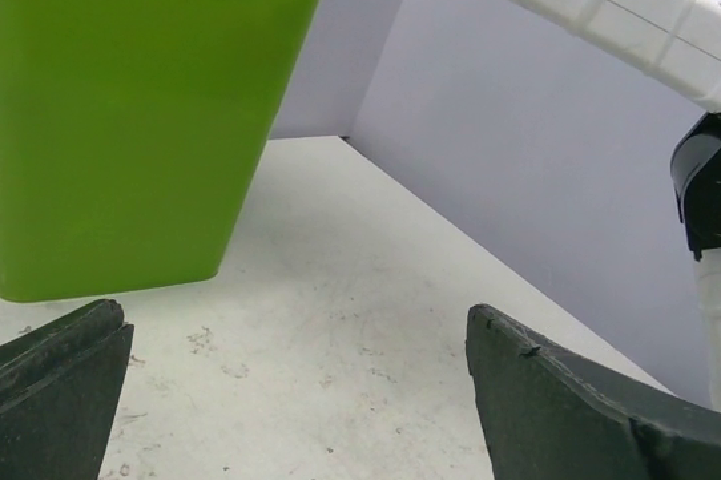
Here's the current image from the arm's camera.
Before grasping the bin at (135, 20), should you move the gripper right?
no

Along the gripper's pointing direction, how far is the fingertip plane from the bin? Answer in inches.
11.3 inches

